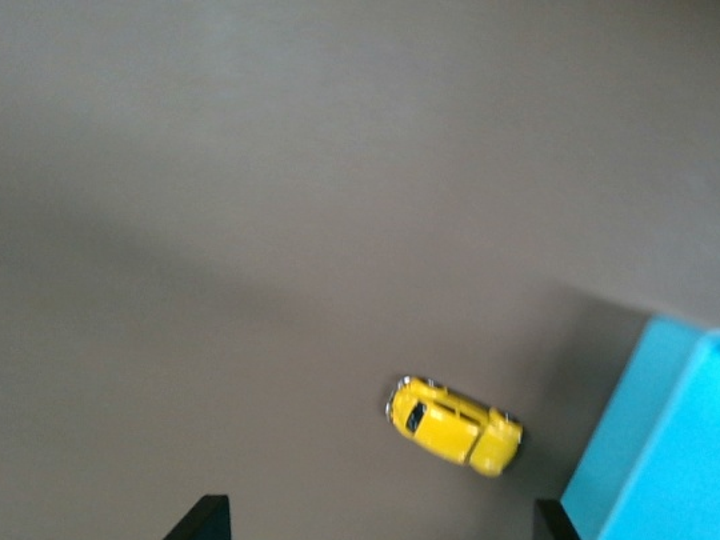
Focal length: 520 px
Relative to the gripper, which way, right or left in the camera view, is the yellow beetle car's sideways misalignment?
=> right
Assuming x increases rightward, does the rectangular turquoise plastic bin near (706, 486) have a smaller x-coordinate than the image's centre pixel?
=> no
